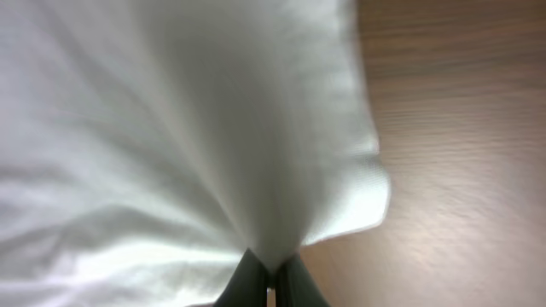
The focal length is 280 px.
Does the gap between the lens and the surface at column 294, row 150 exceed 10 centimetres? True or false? True.
